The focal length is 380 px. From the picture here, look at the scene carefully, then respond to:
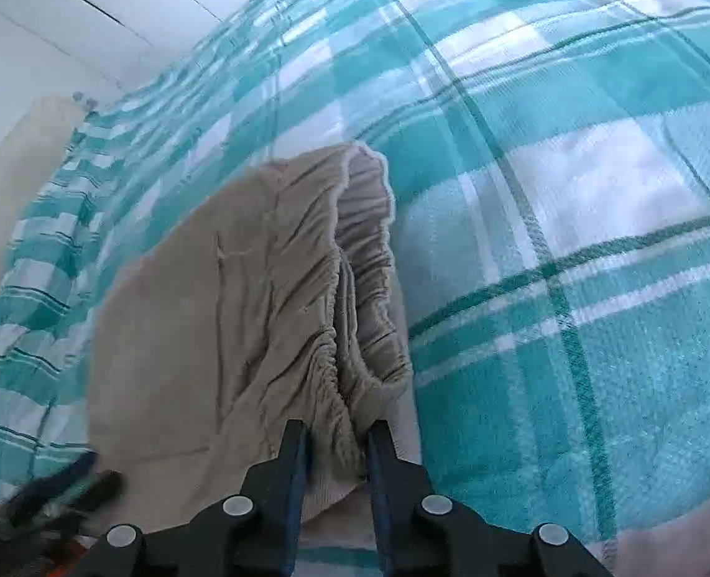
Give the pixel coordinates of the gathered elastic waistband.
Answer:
[347,305]

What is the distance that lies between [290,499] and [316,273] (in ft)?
0.272

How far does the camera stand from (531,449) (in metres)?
0.109

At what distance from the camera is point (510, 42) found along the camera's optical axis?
0.224m

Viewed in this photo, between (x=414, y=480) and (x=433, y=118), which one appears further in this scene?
(x=433, y=118)

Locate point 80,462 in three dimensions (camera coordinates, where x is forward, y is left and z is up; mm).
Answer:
(229, 225, -136)

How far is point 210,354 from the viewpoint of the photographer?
18.2 cm

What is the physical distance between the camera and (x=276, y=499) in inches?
2.98

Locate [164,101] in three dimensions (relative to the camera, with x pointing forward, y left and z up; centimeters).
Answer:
(101.9, 59.7, 62.6)

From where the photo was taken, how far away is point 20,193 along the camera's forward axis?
3.139ft

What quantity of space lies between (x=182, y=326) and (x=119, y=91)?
8.273ft

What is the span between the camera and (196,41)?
176.7 cm

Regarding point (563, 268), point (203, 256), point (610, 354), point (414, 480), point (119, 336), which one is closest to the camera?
point (414, 480)

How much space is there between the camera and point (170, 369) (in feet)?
0.647

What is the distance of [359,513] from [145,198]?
621 mm

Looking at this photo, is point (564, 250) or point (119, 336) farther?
point (119, 336)

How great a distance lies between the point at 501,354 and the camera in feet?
0.440

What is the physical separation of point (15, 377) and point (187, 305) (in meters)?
0.646
